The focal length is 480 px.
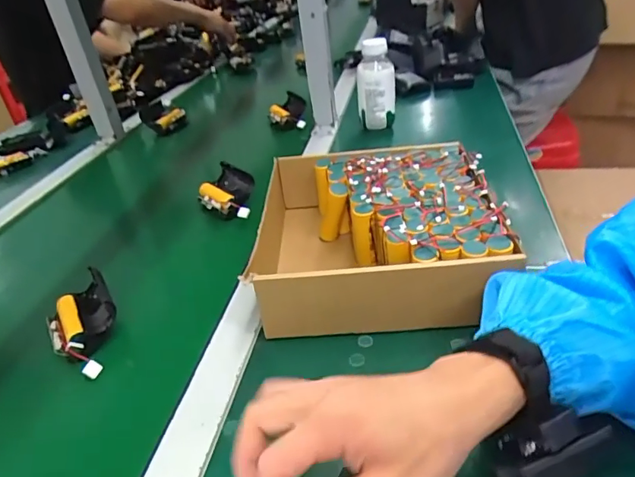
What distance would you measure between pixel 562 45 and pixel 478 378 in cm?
114.8

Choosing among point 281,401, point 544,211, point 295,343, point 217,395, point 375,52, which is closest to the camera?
point 281,401

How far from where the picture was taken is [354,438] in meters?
0.228

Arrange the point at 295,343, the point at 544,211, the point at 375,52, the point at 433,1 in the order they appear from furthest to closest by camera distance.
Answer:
the point at 433,1 > the point at 375,52 > the point at 544,211 > the point at 295,343

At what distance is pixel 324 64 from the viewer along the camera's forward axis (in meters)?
0.926

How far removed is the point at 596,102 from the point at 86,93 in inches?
56.54

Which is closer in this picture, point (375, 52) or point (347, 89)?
point (375, 52)

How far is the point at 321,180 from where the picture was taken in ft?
1.890

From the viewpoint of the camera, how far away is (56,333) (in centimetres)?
45.4

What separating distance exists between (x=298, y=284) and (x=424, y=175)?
20.3 centimetres

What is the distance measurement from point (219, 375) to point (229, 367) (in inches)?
0.45

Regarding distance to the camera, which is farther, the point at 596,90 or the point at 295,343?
the point at 596,90

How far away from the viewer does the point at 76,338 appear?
44.3 centimetres

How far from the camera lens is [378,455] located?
22.6 cm

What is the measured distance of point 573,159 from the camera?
4.337 ft

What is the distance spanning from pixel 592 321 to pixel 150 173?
98.1 centimetres

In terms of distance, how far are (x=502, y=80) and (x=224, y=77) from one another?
0.749m

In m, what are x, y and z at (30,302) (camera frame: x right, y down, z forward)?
(-0.648, 0.145, 1.080)

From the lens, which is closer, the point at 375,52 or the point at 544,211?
the point at 544,211

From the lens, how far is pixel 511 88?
45.56 inches

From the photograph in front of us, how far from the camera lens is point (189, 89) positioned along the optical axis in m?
1.332

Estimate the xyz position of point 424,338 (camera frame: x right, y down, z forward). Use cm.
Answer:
(9.5, 8.8, 42.3)

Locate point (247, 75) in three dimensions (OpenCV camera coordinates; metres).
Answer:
(-0.207, -0.484, 1.425)
